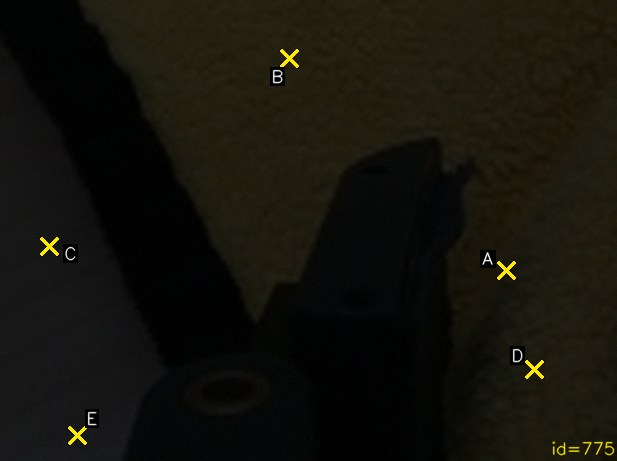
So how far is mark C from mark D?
6.3 cm
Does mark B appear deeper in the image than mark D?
yep
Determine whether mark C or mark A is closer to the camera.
mark A
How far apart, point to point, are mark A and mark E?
5.0 cm
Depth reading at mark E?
11.5 cm
